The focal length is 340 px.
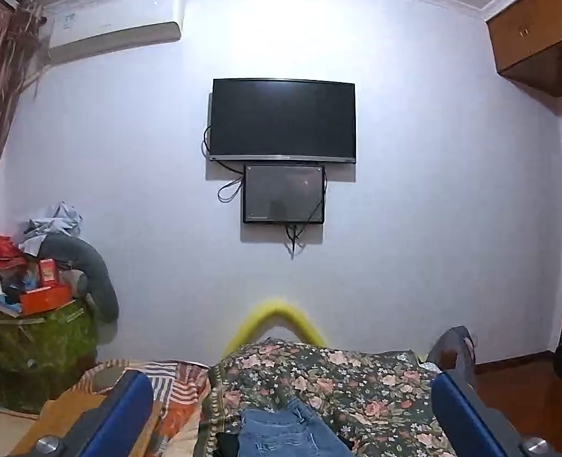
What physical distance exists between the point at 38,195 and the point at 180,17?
1.268 metres

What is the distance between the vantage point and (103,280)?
1533 millimetres

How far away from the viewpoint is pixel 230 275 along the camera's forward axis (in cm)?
169.4

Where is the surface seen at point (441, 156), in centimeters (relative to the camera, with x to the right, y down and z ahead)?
(90.6, -43.6, 175.9)

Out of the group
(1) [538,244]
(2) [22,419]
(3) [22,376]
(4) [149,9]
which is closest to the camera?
(2) [22,419]

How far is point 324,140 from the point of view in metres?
1.633

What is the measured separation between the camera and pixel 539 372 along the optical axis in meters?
1.706

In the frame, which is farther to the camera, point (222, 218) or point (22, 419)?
point (222, 218)

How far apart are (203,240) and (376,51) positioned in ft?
4.699

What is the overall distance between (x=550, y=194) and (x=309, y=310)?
190.2cm

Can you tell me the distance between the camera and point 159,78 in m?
1.646

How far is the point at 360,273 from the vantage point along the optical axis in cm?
174.1

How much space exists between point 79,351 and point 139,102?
4.340 feet

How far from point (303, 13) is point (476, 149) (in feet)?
4.246

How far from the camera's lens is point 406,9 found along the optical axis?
5.668ft

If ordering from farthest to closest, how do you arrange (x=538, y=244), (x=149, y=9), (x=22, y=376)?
(x=538, y=244) → (x=149, y=9) → (x=22, y=376)

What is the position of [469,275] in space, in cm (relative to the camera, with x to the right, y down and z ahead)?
(112.7, 24.9, 179.4)

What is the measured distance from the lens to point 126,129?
163.9 centimetres

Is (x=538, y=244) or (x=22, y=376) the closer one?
(x=22, y=376)

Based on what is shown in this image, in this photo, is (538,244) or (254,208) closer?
(254,208)

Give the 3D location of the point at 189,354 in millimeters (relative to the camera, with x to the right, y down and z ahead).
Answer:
(-500, 665, 1681)

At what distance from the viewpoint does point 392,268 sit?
175.3 cm

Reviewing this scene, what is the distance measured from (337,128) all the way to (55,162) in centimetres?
155.7
